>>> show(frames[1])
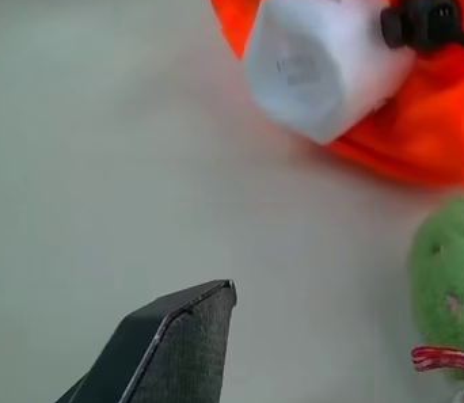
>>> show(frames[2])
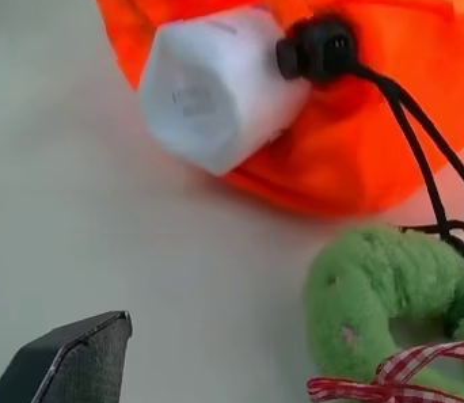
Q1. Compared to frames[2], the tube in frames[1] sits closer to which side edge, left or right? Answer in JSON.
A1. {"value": "right"}

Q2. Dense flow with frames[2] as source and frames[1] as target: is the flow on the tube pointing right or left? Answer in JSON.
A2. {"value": "right"}

